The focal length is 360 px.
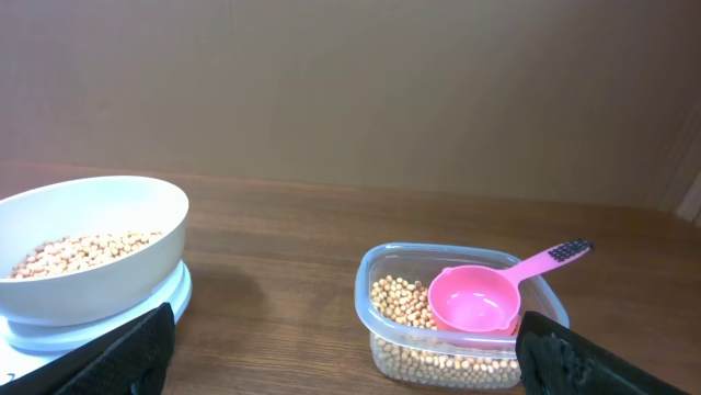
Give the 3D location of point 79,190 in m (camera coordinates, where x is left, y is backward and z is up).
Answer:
(0.270, -0.355, 0.007)

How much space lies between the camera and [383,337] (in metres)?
0.250

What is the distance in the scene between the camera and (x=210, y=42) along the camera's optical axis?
1.798ft

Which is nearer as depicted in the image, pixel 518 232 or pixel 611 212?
pixel 518 232

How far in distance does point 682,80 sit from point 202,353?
0.750 metres

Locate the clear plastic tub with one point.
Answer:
(460, 362)

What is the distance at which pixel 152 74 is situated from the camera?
1.881 feet

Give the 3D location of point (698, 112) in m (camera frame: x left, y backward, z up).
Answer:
(-0.558, -0.559, 0.134)

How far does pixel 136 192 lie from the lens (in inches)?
14.63

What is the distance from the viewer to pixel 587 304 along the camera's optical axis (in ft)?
1.281

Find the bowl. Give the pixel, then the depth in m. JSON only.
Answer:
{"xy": [121, 295], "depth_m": 0.269}

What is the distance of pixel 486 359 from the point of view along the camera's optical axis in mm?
258

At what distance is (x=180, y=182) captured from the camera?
611mm

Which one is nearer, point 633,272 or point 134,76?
point 633,272

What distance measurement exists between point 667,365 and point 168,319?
42.9 centimetres

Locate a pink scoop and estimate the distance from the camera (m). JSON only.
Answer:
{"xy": [475, 298], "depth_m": 0.326}

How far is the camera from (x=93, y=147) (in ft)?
2.081

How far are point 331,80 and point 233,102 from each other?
16.7 centimetres

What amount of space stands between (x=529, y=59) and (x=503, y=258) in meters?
0.362

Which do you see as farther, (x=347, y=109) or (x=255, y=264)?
(x=347, y=109)
